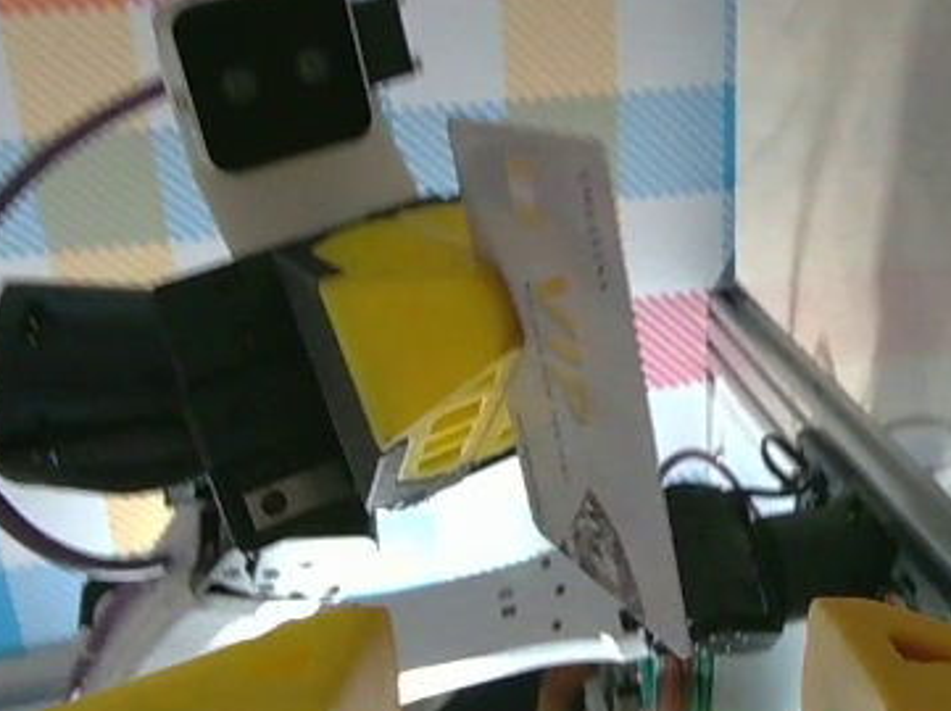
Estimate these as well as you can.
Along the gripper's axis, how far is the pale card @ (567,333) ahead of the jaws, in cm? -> I'd say 7.8 cm.
